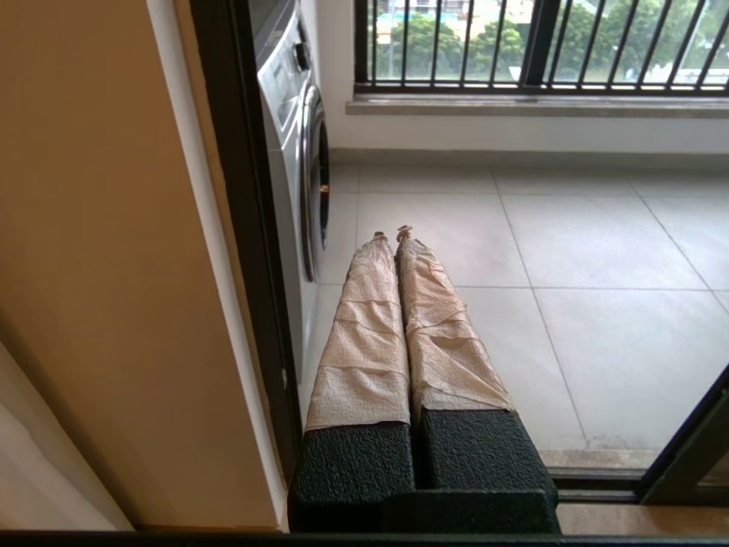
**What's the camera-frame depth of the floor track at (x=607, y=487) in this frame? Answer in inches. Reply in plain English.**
The floor track at (x=607, y=487) appears at a camera distance of 47.2 inches.

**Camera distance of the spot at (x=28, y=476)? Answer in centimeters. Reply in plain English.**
The spot at (x=28, y=476) lies at roughly 66.2 centimeters from the camera.

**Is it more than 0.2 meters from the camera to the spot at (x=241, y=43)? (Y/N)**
Y

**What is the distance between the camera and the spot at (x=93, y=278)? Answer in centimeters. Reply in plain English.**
Along the camera's viewing axis, the spot at (x=93, y=278) is 56.7 centimeters out.

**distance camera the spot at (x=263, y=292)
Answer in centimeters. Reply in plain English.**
Along the camera's viewing axis, the spot at (x=263, y=292) is 69.3 centimeters out.

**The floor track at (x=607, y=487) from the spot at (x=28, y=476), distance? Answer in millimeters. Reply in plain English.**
Measured in 3D, the distance from the floor track at (x=607, y=487) to the spot at (x=28, y=476) is 1207 millimeters.

